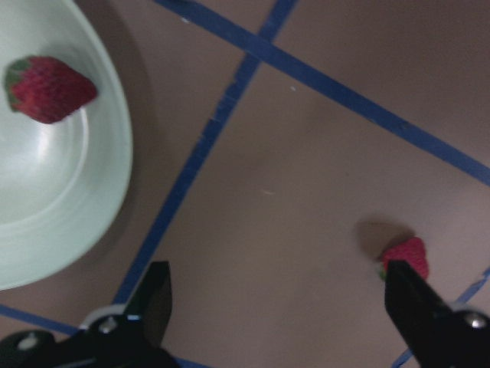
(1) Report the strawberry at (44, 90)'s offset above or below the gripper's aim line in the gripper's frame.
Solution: 7.9 centimetres up
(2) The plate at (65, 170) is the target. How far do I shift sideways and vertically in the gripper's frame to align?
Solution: 11.9 centimetres left; 3.5 centimetres up
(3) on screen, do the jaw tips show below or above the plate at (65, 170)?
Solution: below
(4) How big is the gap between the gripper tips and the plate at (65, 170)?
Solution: 13.5 centimetres
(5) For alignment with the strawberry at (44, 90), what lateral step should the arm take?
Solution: 10.6 centimetres left
